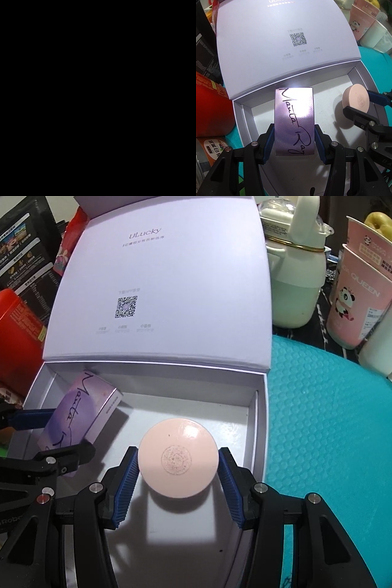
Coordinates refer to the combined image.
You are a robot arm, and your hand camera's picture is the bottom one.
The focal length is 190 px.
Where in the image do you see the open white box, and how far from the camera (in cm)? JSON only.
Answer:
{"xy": [259, 411], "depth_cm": 12.7}

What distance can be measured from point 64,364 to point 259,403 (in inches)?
7.20

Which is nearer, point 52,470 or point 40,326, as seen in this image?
point 52,470

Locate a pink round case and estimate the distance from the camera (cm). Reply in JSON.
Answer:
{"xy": [179, 460], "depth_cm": 10.1}

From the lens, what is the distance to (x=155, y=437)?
4.19 inches

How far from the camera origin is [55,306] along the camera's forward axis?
15.4 cm

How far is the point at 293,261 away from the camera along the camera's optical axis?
0.131 m

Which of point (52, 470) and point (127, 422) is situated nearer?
point (52, 470)

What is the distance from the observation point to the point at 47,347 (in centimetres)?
15.5

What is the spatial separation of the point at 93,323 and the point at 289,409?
0.194 metres

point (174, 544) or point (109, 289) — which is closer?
point (174, 544)

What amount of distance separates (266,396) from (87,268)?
211mm

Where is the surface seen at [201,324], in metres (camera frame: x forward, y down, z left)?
(0.125, -0.047, -0.005)

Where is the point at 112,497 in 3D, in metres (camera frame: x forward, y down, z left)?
(0.064, 0.044, 0.035)

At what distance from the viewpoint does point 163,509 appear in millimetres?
133

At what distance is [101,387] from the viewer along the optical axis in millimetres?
144

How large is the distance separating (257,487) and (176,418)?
0.060 meters

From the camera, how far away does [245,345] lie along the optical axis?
0.395 feet

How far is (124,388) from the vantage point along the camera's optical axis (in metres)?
0.180
